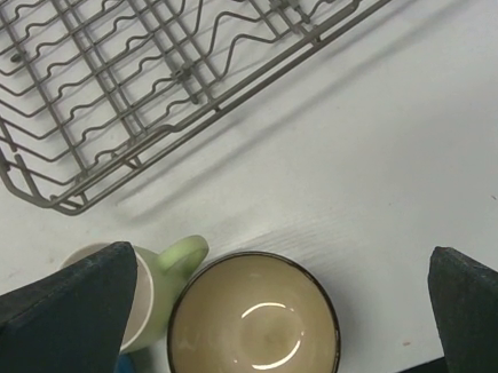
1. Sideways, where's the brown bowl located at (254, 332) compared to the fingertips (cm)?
left by 2.6cm
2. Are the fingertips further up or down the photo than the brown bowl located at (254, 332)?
up
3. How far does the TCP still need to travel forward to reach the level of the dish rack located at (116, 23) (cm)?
37.2cm
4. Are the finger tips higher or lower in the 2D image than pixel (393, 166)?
lower
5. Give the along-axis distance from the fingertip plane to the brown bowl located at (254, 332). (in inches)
3.7in
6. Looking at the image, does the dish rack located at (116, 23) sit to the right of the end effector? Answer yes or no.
no
